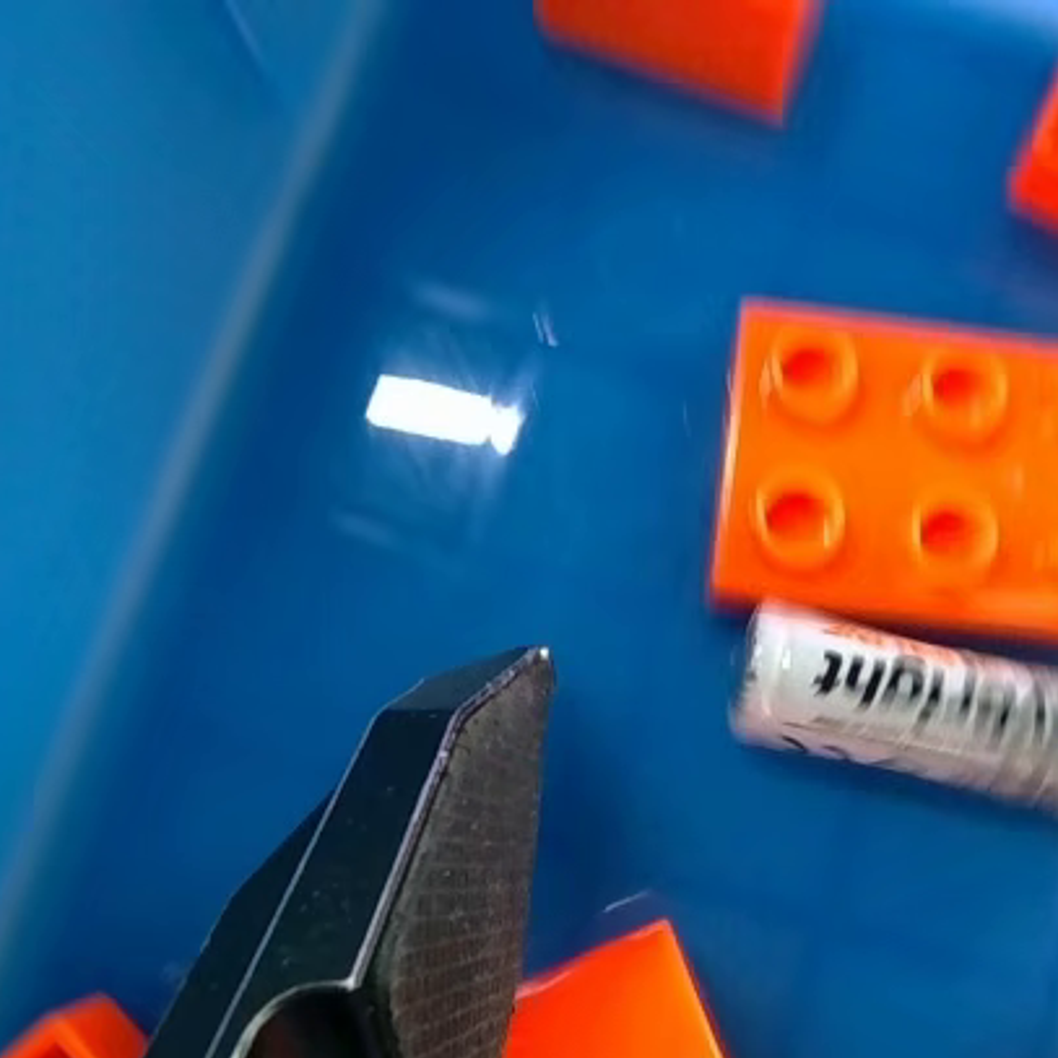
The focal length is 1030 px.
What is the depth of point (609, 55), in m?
0.118
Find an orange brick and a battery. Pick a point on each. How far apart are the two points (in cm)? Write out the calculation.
Orange brick: pixel (926, 474), depth ≈ 10.2 cm
Battery: pixel (1030, 734), depth ≈ 10.3 cm
Offset across the image ≈ 2.8 cm
Depth offset = 10.3 - 10.2 = 0.1 cm
Straight-line distance = √(offset across the image² + depth offset²) = √(2.8² + 0.1²) = 2.8 cm
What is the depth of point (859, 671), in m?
0.100
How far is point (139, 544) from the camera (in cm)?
10.5
